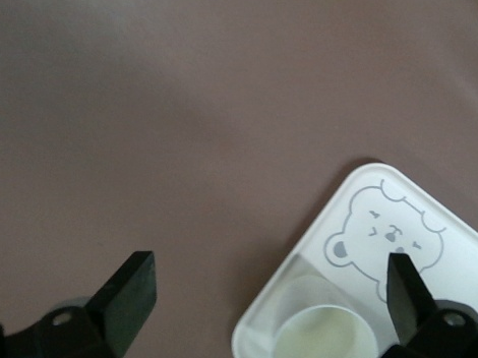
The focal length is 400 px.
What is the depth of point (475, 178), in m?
0.374
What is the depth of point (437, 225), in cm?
36.7
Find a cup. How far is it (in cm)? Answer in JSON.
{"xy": [320, 330], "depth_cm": 35.0}
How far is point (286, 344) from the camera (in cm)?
34.4
